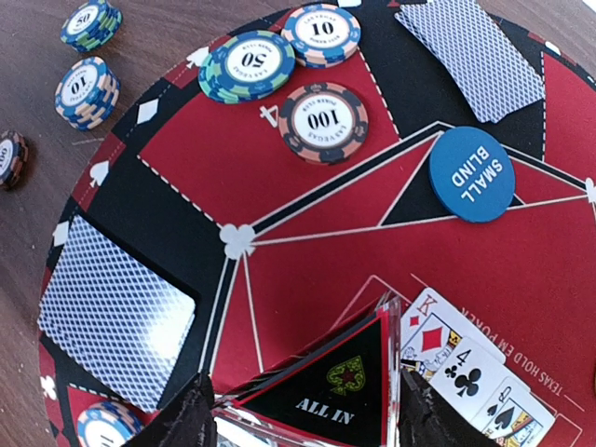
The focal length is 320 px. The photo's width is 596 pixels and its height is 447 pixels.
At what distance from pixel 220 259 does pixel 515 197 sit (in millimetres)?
149

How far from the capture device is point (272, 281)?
0.442ft

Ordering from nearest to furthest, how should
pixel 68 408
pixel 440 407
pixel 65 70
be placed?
pixel 440 407, pixel 68 408, pixel 65 70

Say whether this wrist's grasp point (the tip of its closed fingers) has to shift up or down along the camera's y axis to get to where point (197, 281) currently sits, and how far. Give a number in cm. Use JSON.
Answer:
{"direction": "up", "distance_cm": 2.7}

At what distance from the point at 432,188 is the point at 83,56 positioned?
236 mm

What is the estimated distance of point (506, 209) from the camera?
136 mm

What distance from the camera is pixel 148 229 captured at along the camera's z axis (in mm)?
140

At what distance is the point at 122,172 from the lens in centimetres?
14.5

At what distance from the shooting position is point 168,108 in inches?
5.88

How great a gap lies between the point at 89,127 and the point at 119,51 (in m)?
0.056

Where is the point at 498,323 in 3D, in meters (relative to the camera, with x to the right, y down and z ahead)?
(0.096, 0.050, 0.128)

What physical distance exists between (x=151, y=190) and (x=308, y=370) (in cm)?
11.1

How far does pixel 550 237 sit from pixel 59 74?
328 millimetres

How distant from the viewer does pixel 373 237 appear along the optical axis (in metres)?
0.136

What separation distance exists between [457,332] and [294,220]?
3.57 inches

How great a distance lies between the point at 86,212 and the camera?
142 mm

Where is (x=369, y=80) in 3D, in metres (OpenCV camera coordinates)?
(0.034, -0.072, 0.148)

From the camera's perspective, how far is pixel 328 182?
141mm

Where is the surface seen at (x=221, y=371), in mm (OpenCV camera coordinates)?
(-37, 68, 129)

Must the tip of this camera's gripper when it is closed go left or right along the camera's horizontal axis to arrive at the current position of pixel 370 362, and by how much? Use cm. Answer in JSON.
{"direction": "right", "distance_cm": 1.9}

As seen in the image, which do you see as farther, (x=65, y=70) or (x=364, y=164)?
(x=65, y=70)

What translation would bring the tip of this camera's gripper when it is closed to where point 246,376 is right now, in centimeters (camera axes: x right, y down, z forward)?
(-2.7, 1.5, 3.6)

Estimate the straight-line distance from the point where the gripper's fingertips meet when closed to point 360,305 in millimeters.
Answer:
50

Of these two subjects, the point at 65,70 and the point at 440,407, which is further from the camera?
the point at 65,70

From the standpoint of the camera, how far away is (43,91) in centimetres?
16.0

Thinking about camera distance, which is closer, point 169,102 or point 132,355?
point 132,355

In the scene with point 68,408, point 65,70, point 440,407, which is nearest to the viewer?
point 440,407
